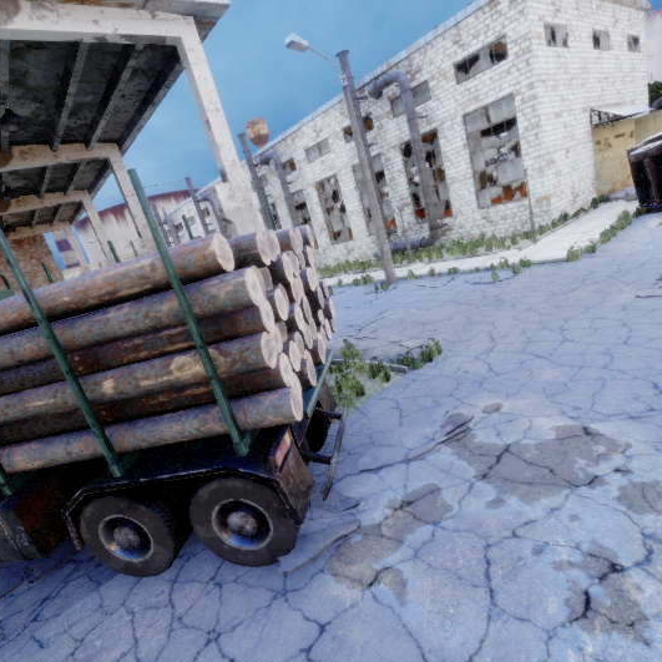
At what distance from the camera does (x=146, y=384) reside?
12.1 feet

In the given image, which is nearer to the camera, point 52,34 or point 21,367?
point 21,367

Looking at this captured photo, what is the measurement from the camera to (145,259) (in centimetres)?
339

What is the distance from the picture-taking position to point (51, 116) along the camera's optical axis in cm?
1078

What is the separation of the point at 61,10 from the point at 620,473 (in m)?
10.5

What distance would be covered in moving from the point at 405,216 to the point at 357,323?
53.6 ft

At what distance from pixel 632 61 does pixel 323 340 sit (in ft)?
118

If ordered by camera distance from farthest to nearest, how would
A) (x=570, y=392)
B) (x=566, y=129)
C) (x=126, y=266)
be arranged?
(x=566, y=129) > (x=570, y=392) > (x=126, y=266)

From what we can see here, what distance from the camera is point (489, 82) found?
2115cm

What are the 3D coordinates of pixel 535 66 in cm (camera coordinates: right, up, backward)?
(956, 1235, -1953)

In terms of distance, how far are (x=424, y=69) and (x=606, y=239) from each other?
1496cm

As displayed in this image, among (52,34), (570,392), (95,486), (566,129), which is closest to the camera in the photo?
(95,486)

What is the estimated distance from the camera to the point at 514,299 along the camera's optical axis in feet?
38.0

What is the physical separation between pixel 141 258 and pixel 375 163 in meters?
51.5

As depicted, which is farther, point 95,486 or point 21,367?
point 95,486

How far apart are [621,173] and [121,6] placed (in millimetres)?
28074

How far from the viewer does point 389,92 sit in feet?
83.2

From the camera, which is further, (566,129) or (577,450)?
(566,129)

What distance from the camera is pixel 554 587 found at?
341cm

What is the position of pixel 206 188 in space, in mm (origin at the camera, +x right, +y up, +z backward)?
(-14168, 15995, -45627)

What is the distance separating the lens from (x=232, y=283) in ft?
10.8

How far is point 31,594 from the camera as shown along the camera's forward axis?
513 centimetres

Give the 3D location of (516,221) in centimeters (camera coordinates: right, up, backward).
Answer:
(1023, 602, -2258)
